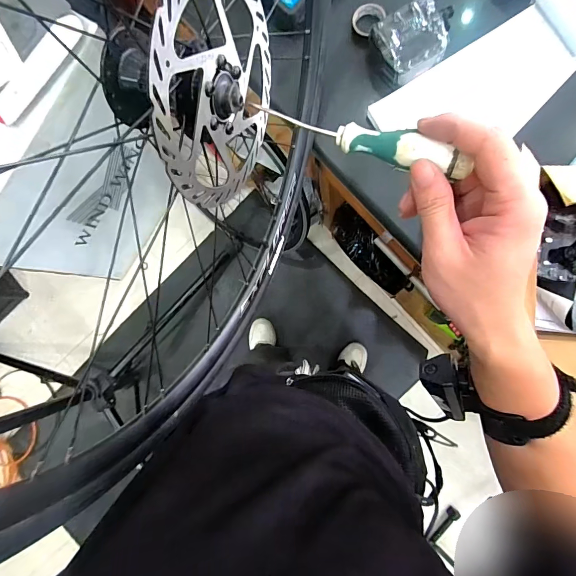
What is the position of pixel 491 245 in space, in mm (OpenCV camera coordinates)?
(115, -24, 194)

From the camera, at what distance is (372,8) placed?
21.78 inches

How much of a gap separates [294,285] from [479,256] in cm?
122.9

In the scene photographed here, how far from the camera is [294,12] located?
54.6cm

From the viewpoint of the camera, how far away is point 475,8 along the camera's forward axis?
56.2 centimetres

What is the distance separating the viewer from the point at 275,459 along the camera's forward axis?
293 mm

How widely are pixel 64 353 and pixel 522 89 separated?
1.82 meters

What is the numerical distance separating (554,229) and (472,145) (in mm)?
385

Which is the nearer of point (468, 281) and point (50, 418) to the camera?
point (468, 281)

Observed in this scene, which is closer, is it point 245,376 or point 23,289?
point 245,376

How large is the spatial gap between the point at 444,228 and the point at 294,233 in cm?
98.4

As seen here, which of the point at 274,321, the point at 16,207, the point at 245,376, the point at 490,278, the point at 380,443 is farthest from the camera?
the point at 274,321

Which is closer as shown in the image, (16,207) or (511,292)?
(511,292)

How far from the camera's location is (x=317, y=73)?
0.51 metres

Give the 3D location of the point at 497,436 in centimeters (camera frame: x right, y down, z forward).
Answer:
(17.0, 12.0, 27.7)

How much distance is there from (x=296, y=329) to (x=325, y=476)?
3.753 feet

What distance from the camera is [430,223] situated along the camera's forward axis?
214 millimetres

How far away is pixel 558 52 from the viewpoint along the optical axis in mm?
506

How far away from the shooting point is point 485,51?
541 mm

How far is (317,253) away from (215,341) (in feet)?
3.24

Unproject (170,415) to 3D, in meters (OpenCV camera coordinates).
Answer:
(-0.128, 0.139, 0.384)

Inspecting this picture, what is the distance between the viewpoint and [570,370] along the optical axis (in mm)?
447

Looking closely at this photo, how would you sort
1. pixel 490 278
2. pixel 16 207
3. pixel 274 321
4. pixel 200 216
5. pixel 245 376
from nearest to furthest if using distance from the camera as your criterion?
pixel 490 278 → pixel 245 376 → pixel 16 207 → pixel 274 321 → pixel 200 216
